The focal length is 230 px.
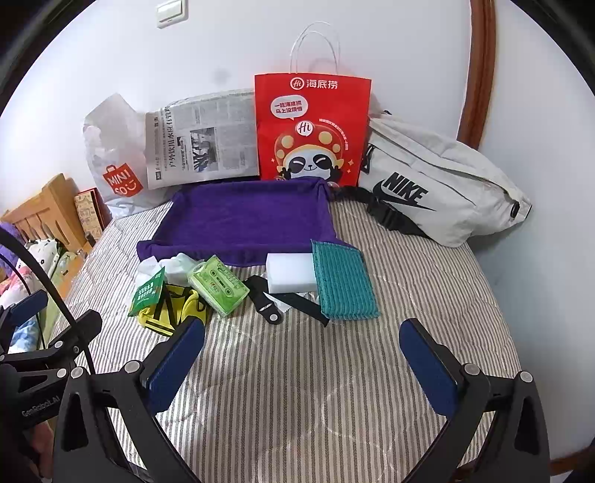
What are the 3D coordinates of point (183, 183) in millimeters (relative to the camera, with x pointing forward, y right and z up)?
(458, -274, 159)

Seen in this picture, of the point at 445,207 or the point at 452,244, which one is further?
the point at 452,244

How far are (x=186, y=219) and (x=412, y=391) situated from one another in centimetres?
51.3

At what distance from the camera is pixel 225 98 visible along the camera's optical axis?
0.37 metres

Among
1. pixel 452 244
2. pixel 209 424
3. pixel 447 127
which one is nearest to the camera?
pixel 209 424

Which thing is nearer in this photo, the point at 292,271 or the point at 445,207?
the point at 292,271

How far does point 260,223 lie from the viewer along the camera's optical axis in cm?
43.9

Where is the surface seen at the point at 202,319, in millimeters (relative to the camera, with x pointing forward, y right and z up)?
(289, -140, -94)

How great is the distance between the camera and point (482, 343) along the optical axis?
0.26 m

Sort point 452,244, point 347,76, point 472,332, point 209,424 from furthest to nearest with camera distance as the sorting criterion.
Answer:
point 452,244
point 347,76
point 472,332
point 209,424

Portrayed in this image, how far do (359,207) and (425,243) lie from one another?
165 millimetres

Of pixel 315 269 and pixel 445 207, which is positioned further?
pixel 445 207

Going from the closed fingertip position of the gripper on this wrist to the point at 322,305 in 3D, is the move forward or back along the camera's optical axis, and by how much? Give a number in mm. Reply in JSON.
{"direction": "forward", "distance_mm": 150}

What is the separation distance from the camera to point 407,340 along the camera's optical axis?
0.10 m

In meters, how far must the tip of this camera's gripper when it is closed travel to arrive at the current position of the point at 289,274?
0.18

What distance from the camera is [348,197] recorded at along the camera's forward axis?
0.51 m

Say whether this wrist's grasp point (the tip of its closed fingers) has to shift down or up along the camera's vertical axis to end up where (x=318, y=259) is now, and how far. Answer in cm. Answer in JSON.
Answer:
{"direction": "up", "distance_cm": 2.6}

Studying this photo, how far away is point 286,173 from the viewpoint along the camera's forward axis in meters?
0.49

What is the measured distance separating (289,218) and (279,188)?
0.307ft

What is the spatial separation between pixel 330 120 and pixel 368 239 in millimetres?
252

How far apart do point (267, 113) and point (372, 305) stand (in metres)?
0.41

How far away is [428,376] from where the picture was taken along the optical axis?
7.3 centimetres

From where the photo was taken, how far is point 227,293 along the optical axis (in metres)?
0.29

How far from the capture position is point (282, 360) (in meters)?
0.26

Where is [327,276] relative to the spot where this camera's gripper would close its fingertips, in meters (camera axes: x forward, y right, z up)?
(0.173, 0.033, 0.005)

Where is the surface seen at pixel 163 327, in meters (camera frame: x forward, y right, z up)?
(0.274, -0.202, -0.109)

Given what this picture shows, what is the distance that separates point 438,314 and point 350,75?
0.53 metres
